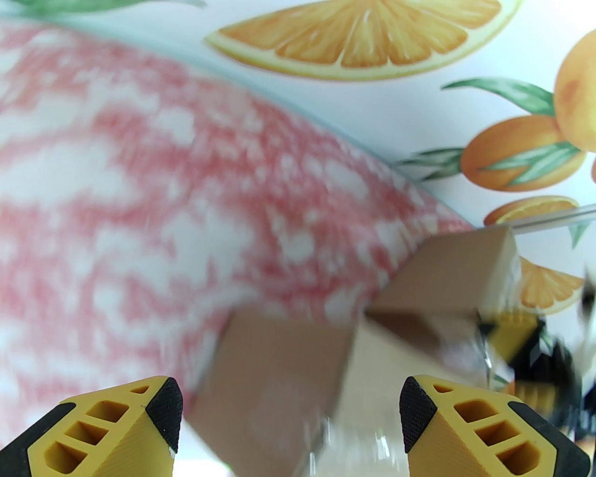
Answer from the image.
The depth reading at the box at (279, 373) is 19.7 centimetres.
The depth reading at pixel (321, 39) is 29.4 centimetres.
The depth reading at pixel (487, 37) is 22.7 centimetres.
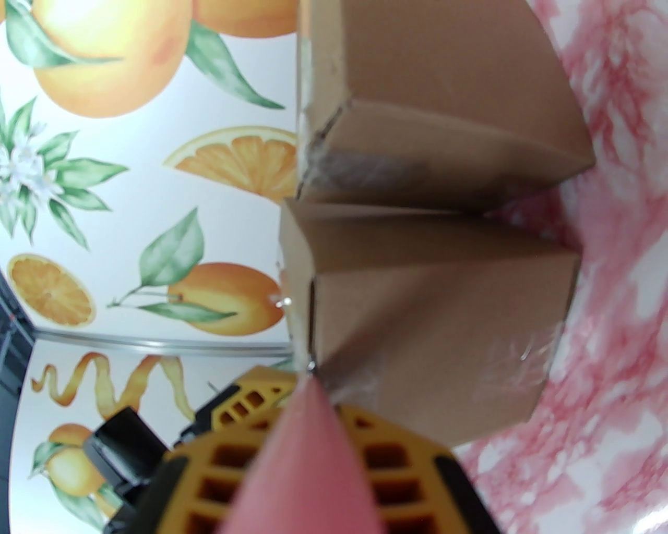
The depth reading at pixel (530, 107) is 13.7 centimetres.
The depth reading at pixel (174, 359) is 86.6 centimetres.
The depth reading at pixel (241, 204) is 60.0 centimetres.
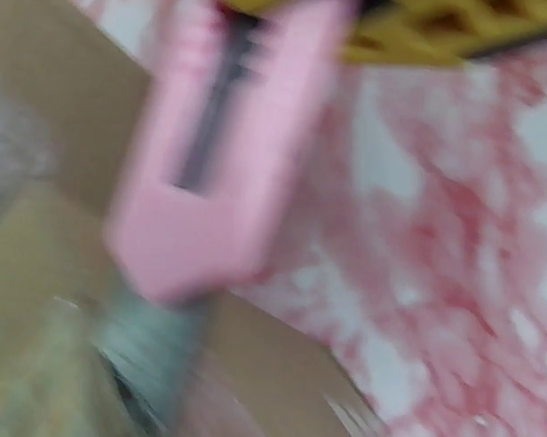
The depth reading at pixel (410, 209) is 25.7 centimetres.
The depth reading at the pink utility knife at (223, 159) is 8.4 centimetres.
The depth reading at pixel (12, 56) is 17.2 centimetres.
